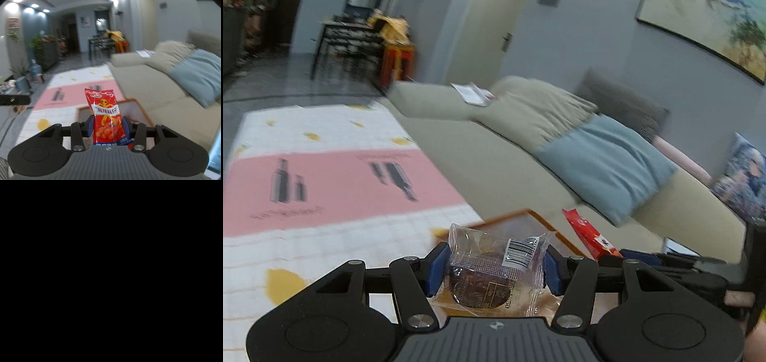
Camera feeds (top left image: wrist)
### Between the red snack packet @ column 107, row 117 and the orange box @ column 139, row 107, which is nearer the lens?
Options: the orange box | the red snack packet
the red snack packet

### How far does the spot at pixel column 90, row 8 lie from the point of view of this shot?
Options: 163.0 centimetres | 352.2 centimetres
352.2 centimetres

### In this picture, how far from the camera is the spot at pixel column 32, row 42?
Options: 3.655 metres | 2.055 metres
2.055 metres

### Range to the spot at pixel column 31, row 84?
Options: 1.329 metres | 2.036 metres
2.036 metres

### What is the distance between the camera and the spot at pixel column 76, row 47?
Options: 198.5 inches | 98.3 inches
198.5 inches

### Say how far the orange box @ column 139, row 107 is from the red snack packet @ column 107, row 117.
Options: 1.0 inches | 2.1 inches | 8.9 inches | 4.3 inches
8.9 inches

